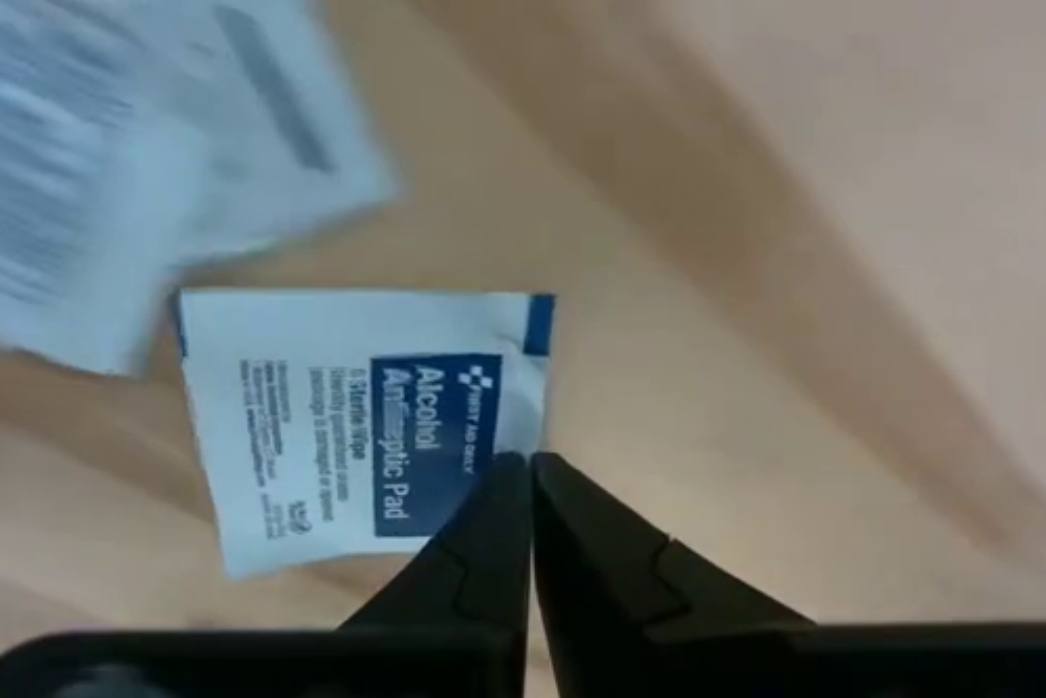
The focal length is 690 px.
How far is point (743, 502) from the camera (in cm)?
12.6
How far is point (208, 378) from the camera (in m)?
0.100
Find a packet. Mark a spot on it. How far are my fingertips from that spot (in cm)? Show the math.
Where the fingertips would meet: at (542, 493), depth ≈ 10.9 cm
Packet: at (367, 388), depth ≈ 10.2 cm
Ahead = object depth - fingertip depth = 10.2 - 10.9 = -0.7 cm
Right of the fingertips ≈ -2.7 cm
Down from the fingertips ≈ -1.7 cm
Distance = sqrt(ahead^2 + right^2 + down^2) = sqrt((-0.7)^2 + (-2.7)^2 + (-1.7)^2) = 3.3 cm
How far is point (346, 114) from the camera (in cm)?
8.2
